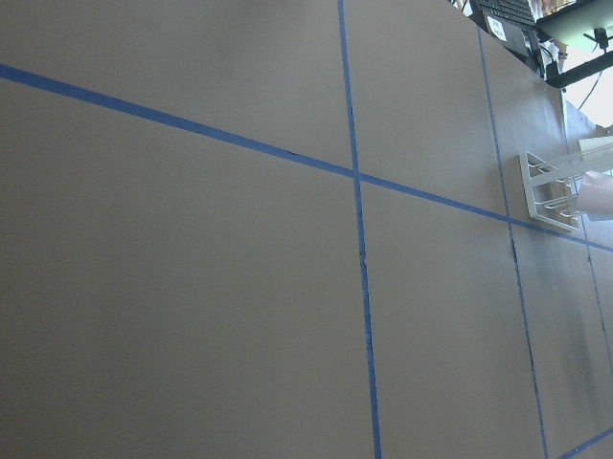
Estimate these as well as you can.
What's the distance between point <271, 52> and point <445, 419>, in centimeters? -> Approximately 47.0 centimeters.
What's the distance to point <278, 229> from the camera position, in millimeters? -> Approximately 426 millimeters.
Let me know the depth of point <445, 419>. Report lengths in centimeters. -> Approximately 53.8 centimeters.
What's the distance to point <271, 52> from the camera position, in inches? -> Approximately 18.6 inches.
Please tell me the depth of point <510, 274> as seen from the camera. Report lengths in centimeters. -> Approximately 73.6 centimeters.
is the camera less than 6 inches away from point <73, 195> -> No.
